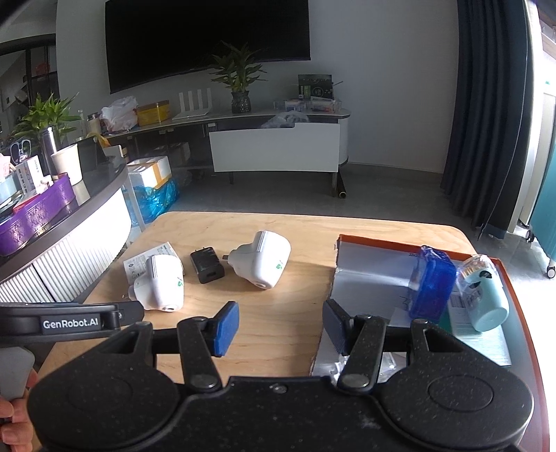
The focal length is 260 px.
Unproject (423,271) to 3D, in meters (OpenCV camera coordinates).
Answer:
(0.128, 0.024, 0.205)

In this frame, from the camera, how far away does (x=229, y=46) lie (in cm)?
97.8

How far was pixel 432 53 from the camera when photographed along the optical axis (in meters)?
0.95

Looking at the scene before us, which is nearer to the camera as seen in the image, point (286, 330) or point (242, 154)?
point (286, 330)

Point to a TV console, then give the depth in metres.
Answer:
(275,146), 1.065 metres

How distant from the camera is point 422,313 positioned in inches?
8.00

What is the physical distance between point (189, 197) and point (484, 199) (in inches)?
59.94

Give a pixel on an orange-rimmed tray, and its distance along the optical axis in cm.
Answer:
[368, 275], 30.4 cm

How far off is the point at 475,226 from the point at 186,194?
155.6 centimetres

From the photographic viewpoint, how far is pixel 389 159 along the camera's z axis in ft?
4.69

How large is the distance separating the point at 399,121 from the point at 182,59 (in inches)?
51.79

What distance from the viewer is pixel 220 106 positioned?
1.34m

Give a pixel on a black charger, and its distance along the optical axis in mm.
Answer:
[207,267], 306 mm

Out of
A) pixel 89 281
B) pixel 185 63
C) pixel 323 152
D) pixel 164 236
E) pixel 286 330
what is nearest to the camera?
pixel 286 330

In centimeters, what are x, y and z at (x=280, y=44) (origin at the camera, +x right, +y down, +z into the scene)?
(0.3, -106.2, 107.8)

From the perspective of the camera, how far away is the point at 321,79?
1163 millimetres

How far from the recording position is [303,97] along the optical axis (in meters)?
1.25

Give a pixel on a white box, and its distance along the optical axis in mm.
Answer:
(139, 264), 303 mm

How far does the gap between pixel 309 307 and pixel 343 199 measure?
3.535 ft

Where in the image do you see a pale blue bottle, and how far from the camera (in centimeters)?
(485, 299), 17.3 centimeters

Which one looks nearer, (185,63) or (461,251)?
(461,251)

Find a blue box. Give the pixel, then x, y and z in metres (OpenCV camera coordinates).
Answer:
(431,287), at (0.131, 0.037, 0.194)

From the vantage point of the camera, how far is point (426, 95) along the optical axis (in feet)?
3.67
